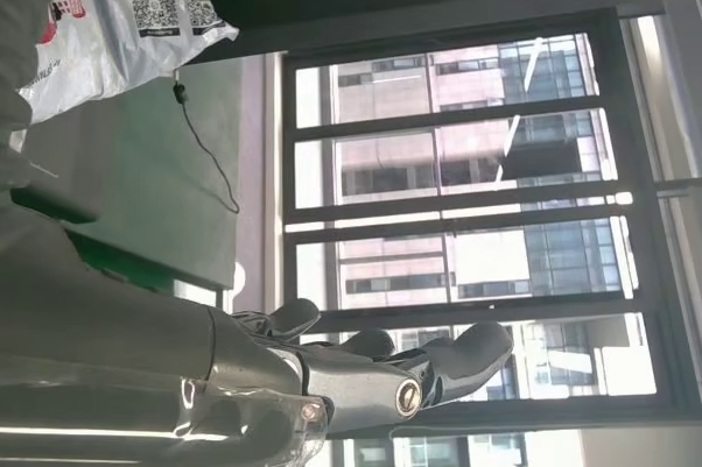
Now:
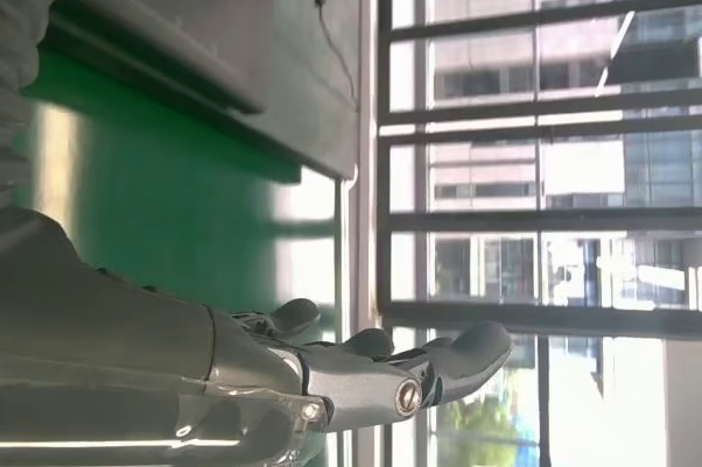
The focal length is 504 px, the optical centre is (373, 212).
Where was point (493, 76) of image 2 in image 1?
[400, 173]
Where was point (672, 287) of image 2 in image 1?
[581, 370]
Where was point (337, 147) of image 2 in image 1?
[213, 253]
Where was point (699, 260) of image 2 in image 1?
[602, 340]
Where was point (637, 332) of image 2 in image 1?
[554, 423]
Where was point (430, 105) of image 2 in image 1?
[339, 201]
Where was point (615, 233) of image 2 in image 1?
[524, 320]
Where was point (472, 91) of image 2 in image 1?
[381, 187]
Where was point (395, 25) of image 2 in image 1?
[300, 125]
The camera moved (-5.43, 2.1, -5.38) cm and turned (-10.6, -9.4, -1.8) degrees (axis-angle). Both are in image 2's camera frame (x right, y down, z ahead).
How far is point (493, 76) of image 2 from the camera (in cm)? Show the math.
Same point in image 1: (400, 173)
Lens distortion: small
With the camera's turn undone = (400, 173) rotated by (10.6, 9.4, 1.8) degrees = (490, 77)
Disparity in x = 490 - 493 = -3 px, too small to triangulate
Estimated depth ~ 358.6 cm
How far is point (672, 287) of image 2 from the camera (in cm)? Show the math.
Same point in image 1: (581, 370)
Lens distortion: small
With the camera's turn undone = (581, 370) rotated by (10.6, 9.4, 1.8) degrees = (670, 289)
Disparity in x = 670 - 672 = -2 px, too small to triangulate
Estimated depth ~ 299.3 cm
